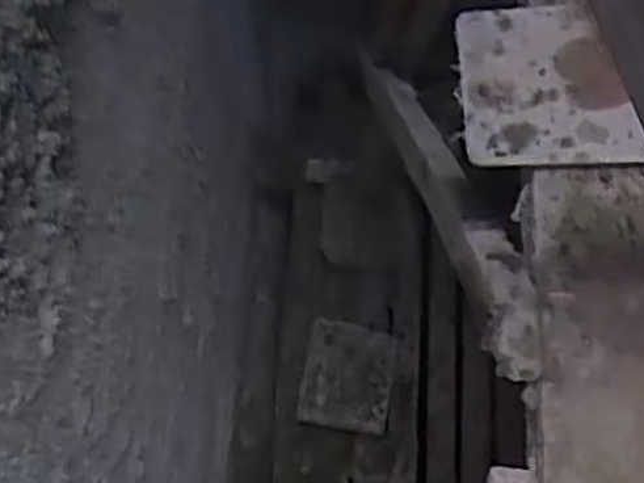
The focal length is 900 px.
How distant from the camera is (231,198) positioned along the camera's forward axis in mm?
1769

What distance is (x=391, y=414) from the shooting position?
1.918 metres

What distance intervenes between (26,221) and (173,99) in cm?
49.8

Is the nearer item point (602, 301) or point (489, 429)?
point (602, 301)

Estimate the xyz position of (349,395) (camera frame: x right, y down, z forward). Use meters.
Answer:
(0.058, 0.325, 1.908)

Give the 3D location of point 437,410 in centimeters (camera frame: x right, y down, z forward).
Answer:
(26.1, 38.2, 204.0)

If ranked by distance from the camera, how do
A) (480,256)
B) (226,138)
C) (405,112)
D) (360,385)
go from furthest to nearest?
(360,385) > (226,138) > (405,112) > (480,256)

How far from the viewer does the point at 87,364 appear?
0.970 meters

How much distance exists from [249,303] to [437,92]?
71.4 cm

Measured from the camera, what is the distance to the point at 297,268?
2.051 meters

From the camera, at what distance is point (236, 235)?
1809 mm

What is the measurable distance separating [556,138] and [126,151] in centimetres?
52.7

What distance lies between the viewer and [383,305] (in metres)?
2.032

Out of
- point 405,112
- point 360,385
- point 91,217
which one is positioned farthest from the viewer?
point 360,385

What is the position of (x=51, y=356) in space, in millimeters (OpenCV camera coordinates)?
(-247, 105, 838)

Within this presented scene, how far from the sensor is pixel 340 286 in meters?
2.044

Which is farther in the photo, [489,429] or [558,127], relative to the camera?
[489,429]

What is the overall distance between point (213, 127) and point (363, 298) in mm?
625

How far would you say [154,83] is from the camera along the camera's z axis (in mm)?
1125

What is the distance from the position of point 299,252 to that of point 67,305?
3.890ft

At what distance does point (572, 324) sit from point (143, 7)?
64.6cm

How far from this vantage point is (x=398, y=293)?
2024 mm

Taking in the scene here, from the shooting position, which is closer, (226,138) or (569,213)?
(569,213)
